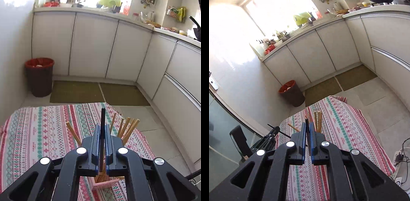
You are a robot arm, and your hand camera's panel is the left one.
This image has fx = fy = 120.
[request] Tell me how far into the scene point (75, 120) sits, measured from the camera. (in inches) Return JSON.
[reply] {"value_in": 19.1}
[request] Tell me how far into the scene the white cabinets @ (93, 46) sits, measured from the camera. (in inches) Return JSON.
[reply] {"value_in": 40.7}
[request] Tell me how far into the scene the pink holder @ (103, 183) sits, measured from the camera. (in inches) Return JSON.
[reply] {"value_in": 8.7}
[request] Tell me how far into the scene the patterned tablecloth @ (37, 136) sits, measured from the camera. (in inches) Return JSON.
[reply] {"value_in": 15.1}
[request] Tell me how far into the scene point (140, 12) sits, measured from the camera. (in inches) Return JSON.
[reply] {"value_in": 44.5}
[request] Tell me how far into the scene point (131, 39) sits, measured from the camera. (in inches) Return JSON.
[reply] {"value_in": 40.9}
